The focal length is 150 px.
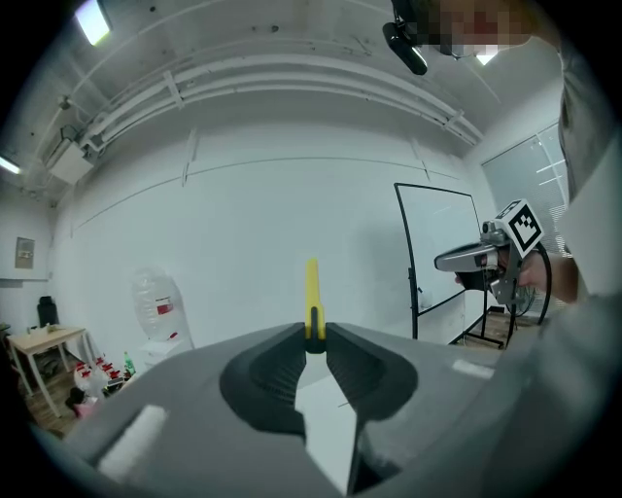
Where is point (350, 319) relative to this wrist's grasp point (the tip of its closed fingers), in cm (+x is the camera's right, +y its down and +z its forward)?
(27.4, 45.8, 88.3)

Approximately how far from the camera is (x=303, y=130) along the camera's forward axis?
1139mm

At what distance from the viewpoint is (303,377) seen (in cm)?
87.2

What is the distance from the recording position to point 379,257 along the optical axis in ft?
3.55

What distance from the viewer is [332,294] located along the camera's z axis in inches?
39.28

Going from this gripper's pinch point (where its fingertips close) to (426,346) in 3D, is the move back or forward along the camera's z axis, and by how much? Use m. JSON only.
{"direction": "back", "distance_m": 0.056}

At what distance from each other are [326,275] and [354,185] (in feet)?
2.51

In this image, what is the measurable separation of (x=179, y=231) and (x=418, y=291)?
1.71m

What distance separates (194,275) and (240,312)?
1.390 feet

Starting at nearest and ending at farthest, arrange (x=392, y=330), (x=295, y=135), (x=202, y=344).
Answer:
(x=202, y=344), (x=392, y=330), (x=295, y=135)

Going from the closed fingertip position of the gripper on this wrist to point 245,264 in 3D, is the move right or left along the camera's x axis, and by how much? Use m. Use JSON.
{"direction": "left", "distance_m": 0.456}

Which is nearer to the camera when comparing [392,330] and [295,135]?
[392,330]

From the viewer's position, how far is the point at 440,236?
33.55 inches

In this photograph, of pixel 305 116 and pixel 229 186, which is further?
pixel 305 116

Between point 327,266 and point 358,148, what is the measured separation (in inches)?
44.99

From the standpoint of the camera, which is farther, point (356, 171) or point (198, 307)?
point (356, 171)

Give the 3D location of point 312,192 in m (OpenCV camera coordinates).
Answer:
(0.006, -0.435, 1.063)

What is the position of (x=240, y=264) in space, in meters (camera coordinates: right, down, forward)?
(-0.482, 0.098, 0.932)

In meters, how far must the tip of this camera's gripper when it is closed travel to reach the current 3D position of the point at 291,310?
0.92

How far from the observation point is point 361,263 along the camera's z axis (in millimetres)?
1054

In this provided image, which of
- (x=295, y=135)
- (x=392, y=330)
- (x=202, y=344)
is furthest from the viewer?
(x=295, y=135)

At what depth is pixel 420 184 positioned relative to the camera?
49.39 inches

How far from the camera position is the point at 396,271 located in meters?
1.09

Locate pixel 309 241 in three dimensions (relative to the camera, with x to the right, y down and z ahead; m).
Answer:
(-0.015, -0.055, 1.016)

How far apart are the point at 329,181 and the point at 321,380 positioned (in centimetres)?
125.5

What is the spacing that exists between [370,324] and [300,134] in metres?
1.72

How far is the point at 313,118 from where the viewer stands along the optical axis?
3.879ft
